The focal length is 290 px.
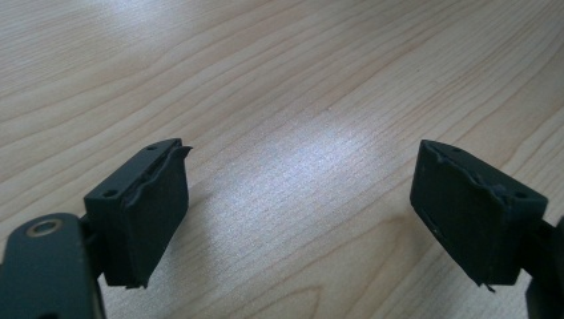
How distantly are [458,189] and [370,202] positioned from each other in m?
0.039

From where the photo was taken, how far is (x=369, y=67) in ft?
0.469

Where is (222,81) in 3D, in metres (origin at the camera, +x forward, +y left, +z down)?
(0.136, 0.028, -0.037)

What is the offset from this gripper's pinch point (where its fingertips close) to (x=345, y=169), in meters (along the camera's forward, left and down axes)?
(0.005, -0.016, 0.002)

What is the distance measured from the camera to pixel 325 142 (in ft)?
0.401

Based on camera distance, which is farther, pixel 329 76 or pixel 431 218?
pixel 329 76

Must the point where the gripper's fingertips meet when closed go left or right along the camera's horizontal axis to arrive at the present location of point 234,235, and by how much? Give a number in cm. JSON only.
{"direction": "left", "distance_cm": 2.7}

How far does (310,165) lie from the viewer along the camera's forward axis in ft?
0.385

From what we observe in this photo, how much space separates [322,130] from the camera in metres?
0.125

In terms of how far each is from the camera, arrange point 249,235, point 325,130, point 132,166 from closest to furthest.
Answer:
point 132,166 → point 249,235 → point 325,130

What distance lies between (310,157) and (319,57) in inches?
2.25

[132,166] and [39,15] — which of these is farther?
[39,15]

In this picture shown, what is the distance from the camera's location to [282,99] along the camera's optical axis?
0.434ft

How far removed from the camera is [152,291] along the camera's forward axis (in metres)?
0.094

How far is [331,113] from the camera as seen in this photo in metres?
0.129

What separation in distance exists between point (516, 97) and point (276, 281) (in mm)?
140

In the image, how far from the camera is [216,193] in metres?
0.111

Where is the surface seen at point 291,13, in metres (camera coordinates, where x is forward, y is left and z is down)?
(0.160, -0.005, -0.081)

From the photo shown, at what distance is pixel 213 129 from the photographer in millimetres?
124

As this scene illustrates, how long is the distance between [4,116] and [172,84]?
71mm

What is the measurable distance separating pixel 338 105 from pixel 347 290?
0.253ft

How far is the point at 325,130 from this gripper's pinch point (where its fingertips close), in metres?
0.022

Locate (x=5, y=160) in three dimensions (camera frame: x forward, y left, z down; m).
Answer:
(0.114, 0.110, 0.000)

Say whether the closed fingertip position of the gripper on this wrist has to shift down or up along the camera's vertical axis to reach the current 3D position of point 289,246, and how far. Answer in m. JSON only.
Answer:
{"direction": "down", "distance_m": 0.029}

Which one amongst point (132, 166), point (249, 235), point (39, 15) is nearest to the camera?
point (132, 166)

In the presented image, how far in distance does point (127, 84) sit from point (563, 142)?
19.7 cm

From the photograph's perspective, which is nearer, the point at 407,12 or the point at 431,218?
the point at 431,218
